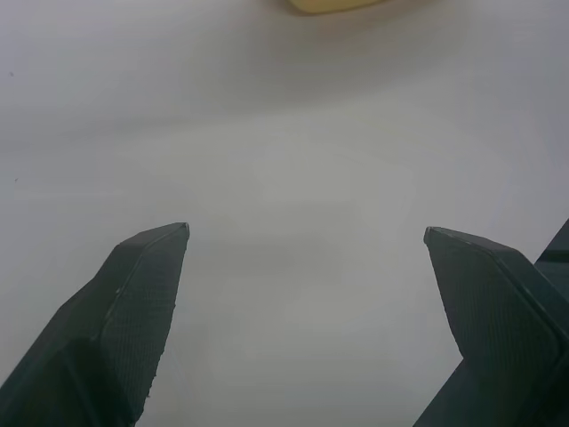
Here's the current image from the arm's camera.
- farther-by pixel (184, 224) vs pixel (521, 326): 1.3 inches.
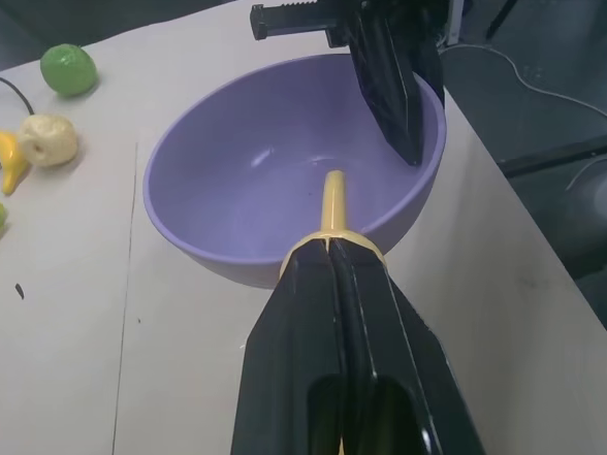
- farther-by pixel (327, 131) vs pixel (312, 256): 5.9 inches.
